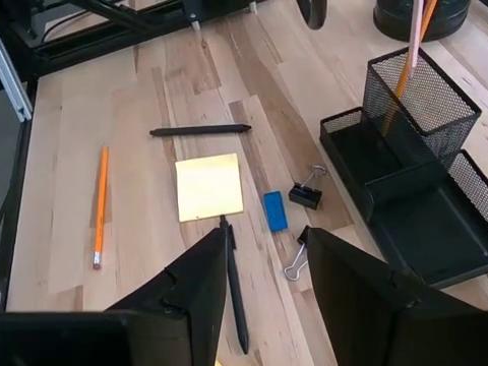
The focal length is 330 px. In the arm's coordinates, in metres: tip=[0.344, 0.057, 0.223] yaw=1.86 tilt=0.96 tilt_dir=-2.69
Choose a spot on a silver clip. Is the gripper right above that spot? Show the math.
Silver clip: pixel (294, 268)
Where the gripper would land: (313, 342)
Error right in the picture ≈ -0.011 m
Error up in the picture ≈ 0.068 m
Picture right, in the arm's axes = (cos(yaw), sin(yaw)) = (cos(1.86), sin(1.86)) = (-0.285, 0.958)
Picture up, in the arm's axes = (-sin(yaw), cos(yaw)) = (-0.958, -0.285)
Move = error right × picture right + error up × picture up = -0.011 × (-0.285, 0.958) + 0.068 × (-0.958, -0.285) = (-0.062, -0.030) m
New position = tip + move = (0.344, 0.057) + (-0.062, -0.030) = (0.282, 0.027) m
Length of the move = √((-0.062)² + (-0.030)²) = 0.069 m
Lined up (within 0.02 m)? 0.069 ≥ 0.02, so no
